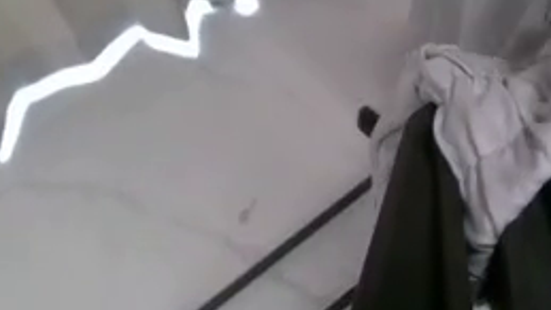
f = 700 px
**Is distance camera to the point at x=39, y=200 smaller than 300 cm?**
yes

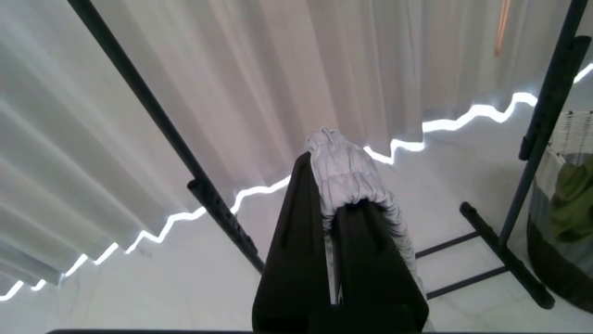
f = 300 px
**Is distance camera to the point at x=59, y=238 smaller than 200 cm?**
yes

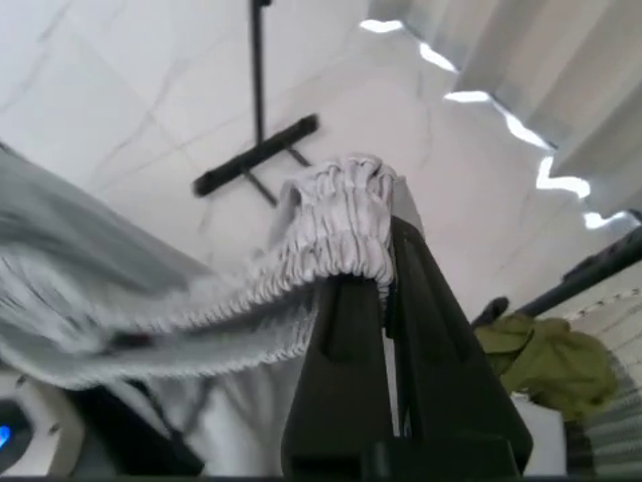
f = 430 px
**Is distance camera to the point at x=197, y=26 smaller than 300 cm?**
yes

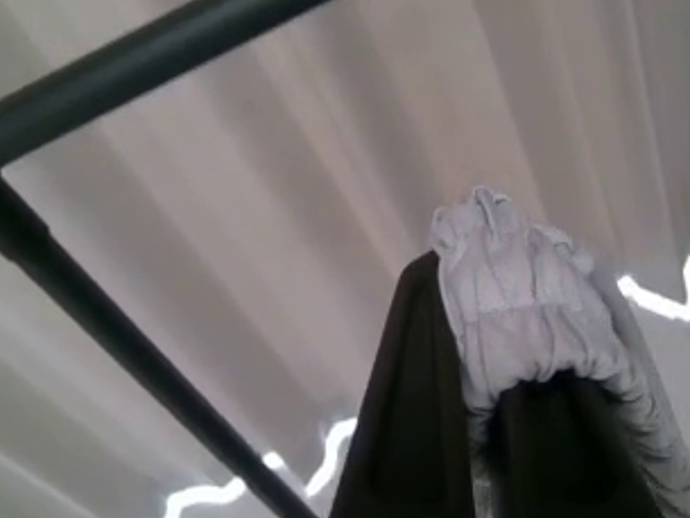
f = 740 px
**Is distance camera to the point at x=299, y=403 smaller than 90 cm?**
no

